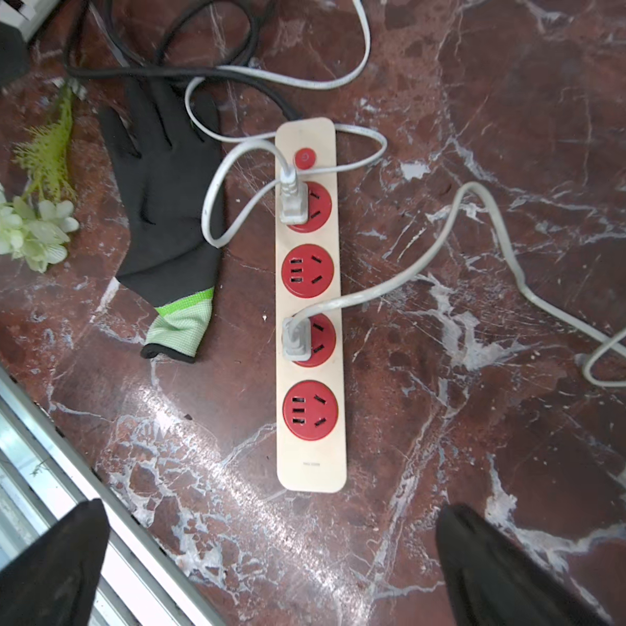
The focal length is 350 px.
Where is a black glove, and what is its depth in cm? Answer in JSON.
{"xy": [167, 164], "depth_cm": 30.0}
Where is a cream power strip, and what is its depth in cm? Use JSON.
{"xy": [306, 244], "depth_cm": 25.1}
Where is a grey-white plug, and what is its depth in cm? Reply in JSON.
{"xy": [296, 337], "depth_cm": 21.5}
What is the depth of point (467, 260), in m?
0.257
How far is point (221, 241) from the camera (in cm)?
25.5
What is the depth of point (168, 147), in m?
0.303
